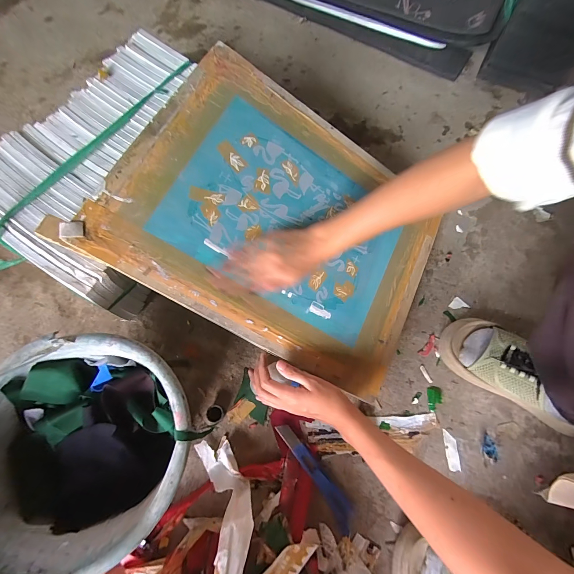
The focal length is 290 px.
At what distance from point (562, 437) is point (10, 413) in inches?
30.76

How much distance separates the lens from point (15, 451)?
360 mm

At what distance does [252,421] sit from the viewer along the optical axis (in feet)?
1.512

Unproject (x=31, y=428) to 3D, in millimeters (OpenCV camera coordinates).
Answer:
(-320, 177, 367)

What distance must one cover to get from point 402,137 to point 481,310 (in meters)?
0.398

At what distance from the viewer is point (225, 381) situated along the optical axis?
0.478m

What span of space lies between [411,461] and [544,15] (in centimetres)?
86.4

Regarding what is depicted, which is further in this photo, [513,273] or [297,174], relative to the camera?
[513,273]

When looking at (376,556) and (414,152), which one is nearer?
(376,556)

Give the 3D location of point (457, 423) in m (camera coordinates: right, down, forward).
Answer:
(0.266, 0.213, 0.459)

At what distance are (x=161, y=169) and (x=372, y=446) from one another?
16.79 inches

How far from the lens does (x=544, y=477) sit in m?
0.437

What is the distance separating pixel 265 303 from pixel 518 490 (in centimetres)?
46.7

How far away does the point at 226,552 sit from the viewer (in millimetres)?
301

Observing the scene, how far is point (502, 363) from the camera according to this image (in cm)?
42.8

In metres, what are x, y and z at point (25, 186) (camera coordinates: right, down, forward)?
(-0.384, -0.148, 0.431)

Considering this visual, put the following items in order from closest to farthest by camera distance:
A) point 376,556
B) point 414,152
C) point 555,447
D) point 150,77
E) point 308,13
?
1. point 376,556
2. point 555,447
3. point 150,77
4. point 414,152
5. point 308,13

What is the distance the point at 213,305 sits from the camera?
38.5 centimetres

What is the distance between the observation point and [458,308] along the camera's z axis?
51.8 centimetres

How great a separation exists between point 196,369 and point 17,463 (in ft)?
0.759

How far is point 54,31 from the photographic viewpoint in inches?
28.94

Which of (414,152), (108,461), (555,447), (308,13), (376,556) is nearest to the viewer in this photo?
(108,461)

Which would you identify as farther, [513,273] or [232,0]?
[232,0]
